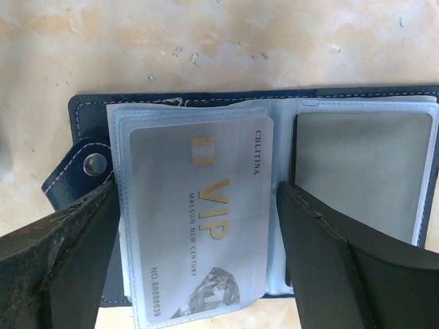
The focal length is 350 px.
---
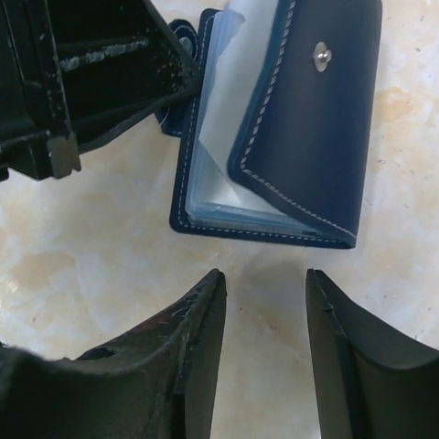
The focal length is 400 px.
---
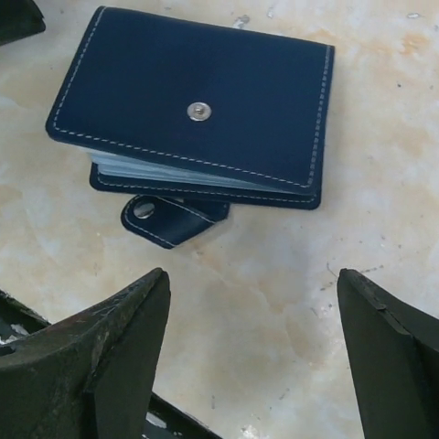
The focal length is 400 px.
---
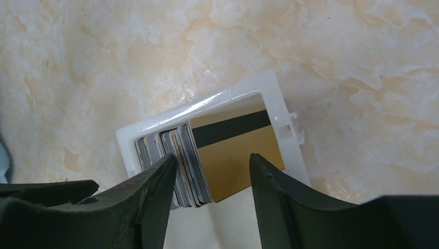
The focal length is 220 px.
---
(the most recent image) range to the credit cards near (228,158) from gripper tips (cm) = 1.0
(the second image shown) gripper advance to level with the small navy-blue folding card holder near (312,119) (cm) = 3.1
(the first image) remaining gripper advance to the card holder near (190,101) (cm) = 2.4
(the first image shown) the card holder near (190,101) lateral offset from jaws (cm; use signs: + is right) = -0.4
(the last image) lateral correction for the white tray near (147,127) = left
